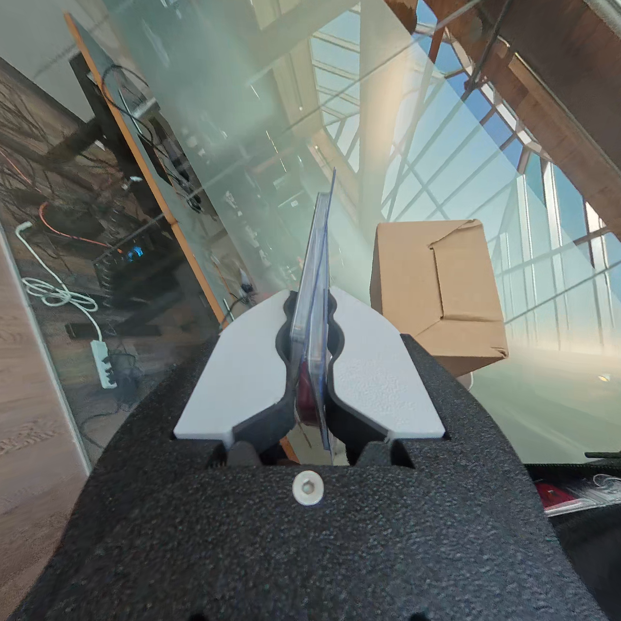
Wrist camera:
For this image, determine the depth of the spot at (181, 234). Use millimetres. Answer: Maybe 1051 millimetres.
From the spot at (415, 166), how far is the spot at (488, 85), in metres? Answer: Approximately 2.428 metres.
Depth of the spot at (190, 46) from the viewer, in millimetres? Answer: It's 1091 millimetres away.
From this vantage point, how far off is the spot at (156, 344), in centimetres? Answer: I'd say 168.6 centimetres.
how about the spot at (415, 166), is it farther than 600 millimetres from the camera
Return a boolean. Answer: True
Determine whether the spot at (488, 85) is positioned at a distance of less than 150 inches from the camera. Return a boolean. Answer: True
